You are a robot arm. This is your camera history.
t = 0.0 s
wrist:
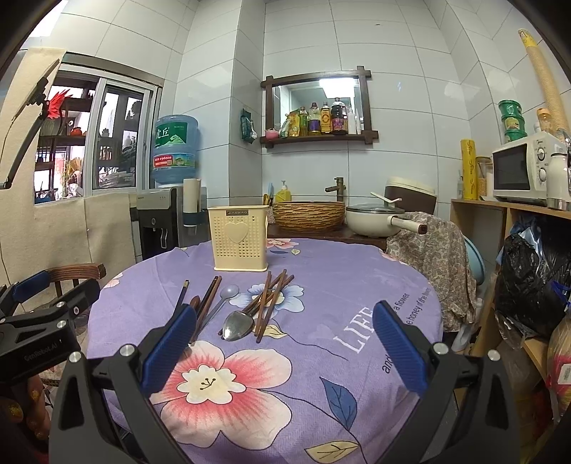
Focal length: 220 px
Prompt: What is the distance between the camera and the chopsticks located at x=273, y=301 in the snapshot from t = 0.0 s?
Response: 35.9 centimeters

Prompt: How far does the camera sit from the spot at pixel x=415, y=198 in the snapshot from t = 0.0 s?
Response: 95.9 centimeters

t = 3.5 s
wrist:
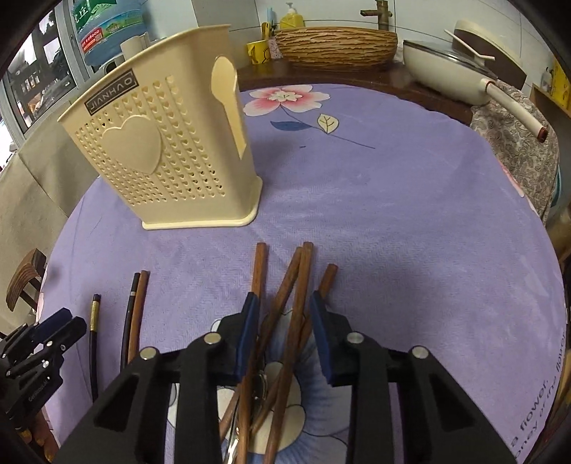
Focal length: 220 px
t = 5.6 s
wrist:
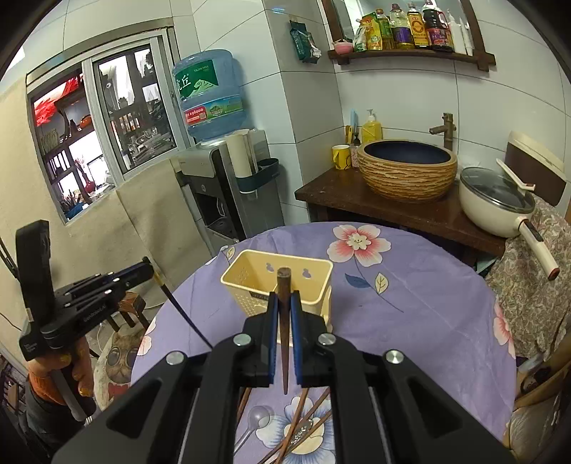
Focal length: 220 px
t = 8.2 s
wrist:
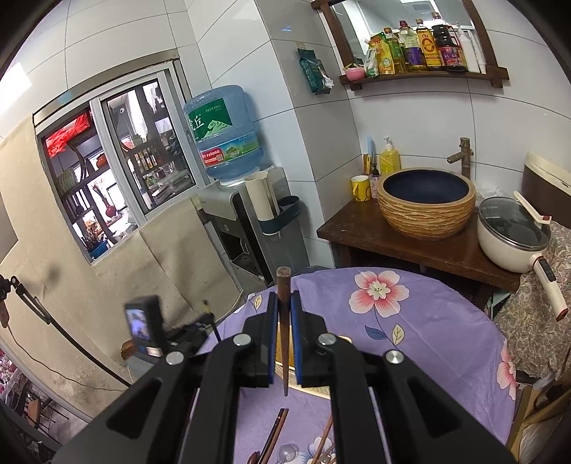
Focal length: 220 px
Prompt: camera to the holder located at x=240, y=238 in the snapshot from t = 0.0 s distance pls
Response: 50.6 centimeters

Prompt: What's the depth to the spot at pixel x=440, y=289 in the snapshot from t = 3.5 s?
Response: 12.4 centimeters

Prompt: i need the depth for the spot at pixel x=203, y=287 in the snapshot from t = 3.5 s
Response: 15.7 centimeters

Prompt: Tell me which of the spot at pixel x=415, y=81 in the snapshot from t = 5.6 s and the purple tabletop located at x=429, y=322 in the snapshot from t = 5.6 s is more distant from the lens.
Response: the spot at pixel x=415, y=81 in the snapshot from t = 5.6 s

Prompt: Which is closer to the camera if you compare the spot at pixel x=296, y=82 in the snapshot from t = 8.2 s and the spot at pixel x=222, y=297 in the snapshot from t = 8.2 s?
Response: the spot at pixel x=296, y=82 in the snapshot from t = 8.2 s

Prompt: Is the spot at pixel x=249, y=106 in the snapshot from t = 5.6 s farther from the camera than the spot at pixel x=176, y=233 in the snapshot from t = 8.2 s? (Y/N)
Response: N

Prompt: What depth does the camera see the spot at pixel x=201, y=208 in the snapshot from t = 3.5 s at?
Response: 17.4 centimeters

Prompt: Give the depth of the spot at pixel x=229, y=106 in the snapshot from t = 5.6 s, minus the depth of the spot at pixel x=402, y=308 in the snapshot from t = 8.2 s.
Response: 26.5 centimeters

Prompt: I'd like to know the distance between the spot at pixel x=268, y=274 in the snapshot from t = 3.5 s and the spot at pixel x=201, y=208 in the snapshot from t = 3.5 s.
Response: 8.0 centimeters

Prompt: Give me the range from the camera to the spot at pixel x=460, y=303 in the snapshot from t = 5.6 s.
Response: 30.6 centimeters

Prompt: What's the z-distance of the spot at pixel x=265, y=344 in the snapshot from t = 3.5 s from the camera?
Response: 12.8 centimeters

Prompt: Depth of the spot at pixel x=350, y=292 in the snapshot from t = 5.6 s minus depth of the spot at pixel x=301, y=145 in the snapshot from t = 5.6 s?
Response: -40.9 centimeters

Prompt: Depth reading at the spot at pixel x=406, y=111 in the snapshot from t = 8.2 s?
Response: 72.0 centimeters

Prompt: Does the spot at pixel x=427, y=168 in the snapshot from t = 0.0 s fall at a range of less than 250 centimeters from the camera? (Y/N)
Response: Y

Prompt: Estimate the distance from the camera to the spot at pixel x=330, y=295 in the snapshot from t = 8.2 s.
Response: 56.1 centimeters

